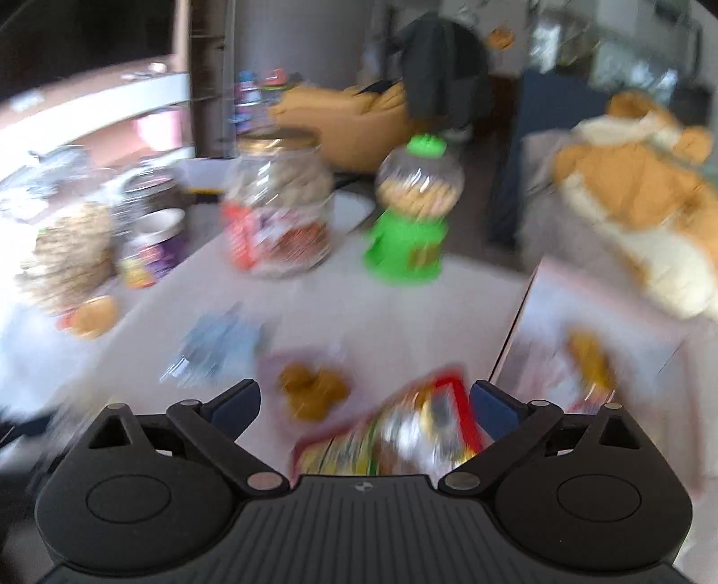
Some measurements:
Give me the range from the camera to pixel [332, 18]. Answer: The depth is 2.877 m.
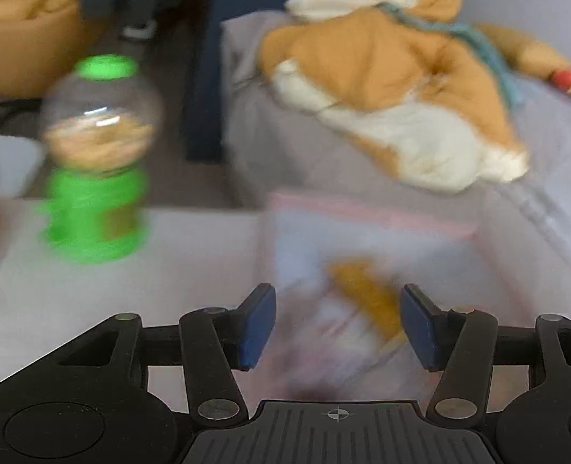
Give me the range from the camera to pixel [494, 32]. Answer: The depth is 1.020 m.
